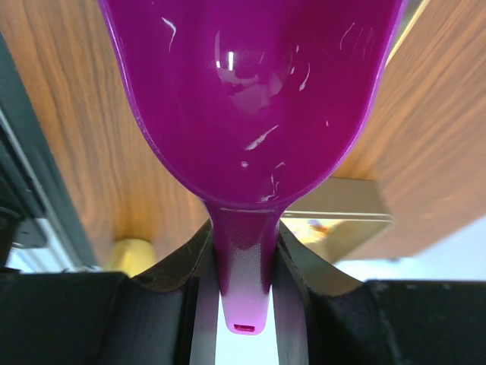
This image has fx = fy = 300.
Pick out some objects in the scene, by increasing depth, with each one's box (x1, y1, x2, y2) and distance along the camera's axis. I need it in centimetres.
black metal frame: [0, 35, 96, 267]; 32.1 cm
beige box: [282, 178, 393, 262]; 35.6 cm
yellow object: [105, 239, 156, 277]; 42.7 cm
yellow object: [281, 217, 342, 244]; 48.9 cm

